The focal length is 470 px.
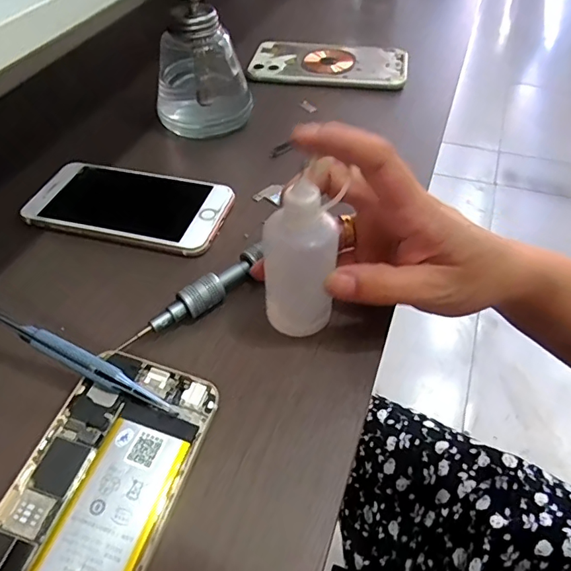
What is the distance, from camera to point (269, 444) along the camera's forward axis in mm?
219

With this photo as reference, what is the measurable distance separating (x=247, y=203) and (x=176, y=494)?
19.9 centimetres

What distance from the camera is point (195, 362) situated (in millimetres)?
248

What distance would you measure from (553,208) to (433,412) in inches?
35.09

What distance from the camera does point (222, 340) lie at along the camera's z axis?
25.9cm

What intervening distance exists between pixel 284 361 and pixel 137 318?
0.09 meters

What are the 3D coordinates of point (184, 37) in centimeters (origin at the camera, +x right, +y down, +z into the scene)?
(-7.5, -18.3, 34.9)

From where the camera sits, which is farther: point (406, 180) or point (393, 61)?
point (393, 61)

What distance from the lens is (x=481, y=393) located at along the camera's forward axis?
1152 mm

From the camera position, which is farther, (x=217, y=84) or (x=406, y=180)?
(x=217, y=84)

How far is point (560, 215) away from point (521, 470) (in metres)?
1.35

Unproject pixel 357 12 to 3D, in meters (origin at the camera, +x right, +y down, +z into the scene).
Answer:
(0.088, -0.335, 0.582)

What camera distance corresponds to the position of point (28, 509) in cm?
19.4

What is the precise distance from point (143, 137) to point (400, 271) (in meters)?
0.27

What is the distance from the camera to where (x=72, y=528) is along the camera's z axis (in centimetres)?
19.0

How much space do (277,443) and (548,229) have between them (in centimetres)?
165.0

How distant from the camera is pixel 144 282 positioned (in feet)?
0.94

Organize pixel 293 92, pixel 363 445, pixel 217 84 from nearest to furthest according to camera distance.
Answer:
1. pixel 217 84
2. pixel 293 92
3. pixel 363 445

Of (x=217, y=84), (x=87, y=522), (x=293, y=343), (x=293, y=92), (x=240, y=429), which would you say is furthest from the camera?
(x=293, y=92)

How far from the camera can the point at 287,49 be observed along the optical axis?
0.48 m

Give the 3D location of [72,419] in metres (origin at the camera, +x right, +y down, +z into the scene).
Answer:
(-0.098, 0.062, 0.218)

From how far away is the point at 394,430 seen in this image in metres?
0.53

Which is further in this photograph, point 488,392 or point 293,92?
point 488,392
